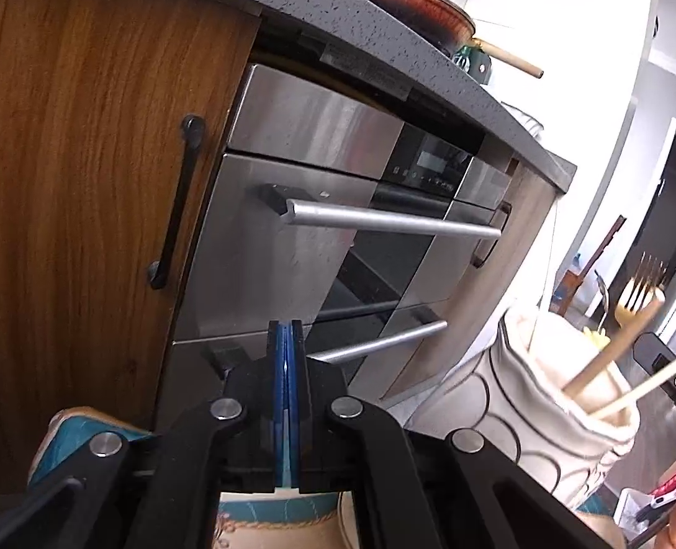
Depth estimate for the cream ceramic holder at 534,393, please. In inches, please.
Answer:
Approximately 4.9 in.
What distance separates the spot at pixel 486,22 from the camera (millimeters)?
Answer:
The camera is 1051 mm from the spot at pixel 486,22.
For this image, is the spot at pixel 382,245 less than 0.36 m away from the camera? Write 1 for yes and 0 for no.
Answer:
0
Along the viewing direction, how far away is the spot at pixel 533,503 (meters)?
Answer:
Maybe 0.057 m.
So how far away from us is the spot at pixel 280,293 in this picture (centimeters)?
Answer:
Around 43.1 cm.
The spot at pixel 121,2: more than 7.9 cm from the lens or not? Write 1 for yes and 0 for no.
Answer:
1
